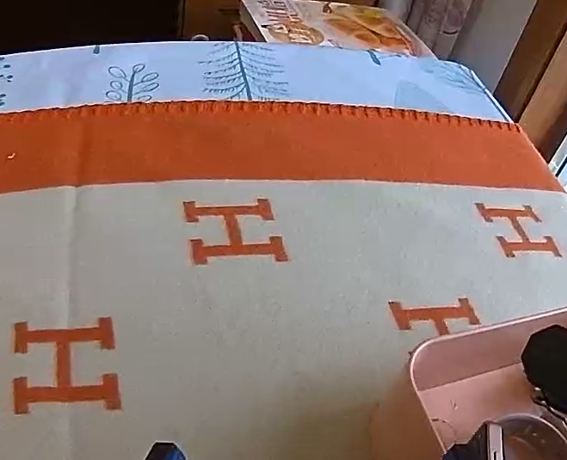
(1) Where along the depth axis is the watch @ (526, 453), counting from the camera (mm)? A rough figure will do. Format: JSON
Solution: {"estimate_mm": 198}
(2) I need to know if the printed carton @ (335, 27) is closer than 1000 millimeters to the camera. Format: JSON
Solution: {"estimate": true}
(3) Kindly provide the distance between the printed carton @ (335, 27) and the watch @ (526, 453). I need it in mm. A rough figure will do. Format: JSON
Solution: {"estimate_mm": 630}
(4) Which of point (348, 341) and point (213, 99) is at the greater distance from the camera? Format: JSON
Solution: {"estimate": "point (213, 99)"}
